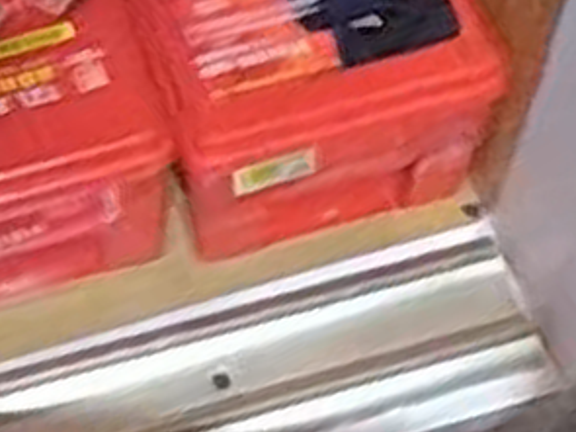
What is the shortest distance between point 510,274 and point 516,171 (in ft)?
0.162

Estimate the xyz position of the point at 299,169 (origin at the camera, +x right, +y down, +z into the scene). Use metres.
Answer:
(0.005, -0.019, 0.625)

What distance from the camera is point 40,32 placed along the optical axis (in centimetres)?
62.0

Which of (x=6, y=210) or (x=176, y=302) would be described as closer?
(x=6, y=210)

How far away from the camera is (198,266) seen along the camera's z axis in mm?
690

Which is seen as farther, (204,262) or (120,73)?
(204,262)

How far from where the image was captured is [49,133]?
59.9 cm

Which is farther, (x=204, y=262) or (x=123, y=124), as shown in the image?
(x=204, y=262)

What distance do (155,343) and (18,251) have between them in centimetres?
7.1

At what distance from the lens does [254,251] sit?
2.279 feet

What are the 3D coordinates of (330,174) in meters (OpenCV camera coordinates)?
(0.018, -0.018, 0.670)

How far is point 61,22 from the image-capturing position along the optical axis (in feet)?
2.037

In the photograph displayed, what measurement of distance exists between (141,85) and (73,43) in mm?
35

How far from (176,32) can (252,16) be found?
0.104 feet

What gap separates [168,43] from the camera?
2.019 ft

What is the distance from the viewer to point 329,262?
2.272 ft

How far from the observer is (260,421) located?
652mm

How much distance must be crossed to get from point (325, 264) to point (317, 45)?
0.114 metres

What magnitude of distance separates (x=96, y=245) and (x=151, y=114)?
0.311ft

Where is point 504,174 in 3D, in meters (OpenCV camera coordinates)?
(0.094, -0.018, 0.685)

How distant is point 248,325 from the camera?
675 millimetres
